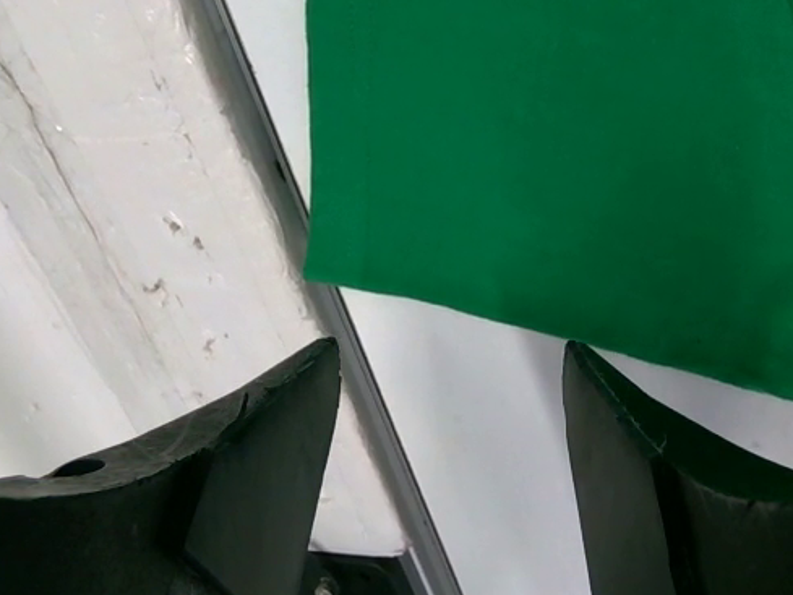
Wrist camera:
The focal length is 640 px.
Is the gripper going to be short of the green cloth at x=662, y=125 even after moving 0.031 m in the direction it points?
yes
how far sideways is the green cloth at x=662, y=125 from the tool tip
right: 5.6 cm
